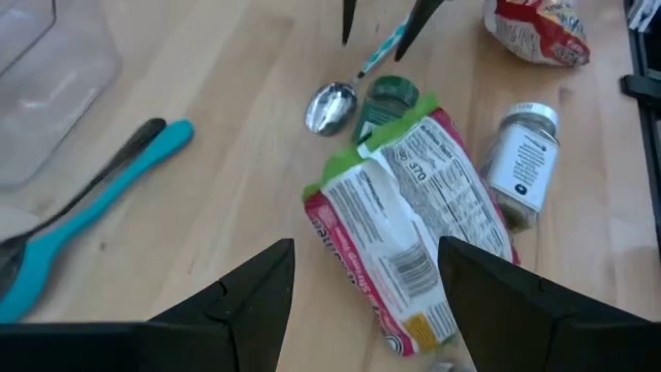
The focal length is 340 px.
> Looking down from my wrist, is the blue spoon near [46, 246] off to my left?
yep
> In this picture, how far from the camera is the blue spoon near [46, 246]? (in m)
0.207 m
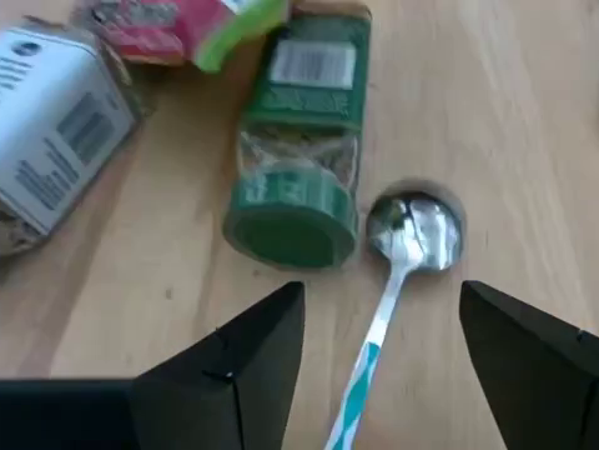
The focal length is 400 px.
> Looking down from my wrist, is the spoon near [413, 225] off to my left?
nope
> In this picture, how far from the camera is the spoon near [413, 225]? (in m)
0.154 m
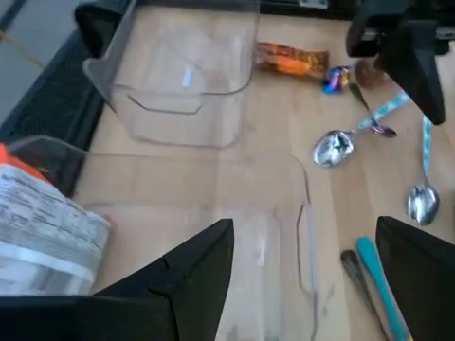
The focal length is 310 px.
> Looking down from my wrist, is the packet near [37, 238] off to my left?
yep
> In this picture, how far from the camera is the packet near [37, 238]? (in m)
0.226 m
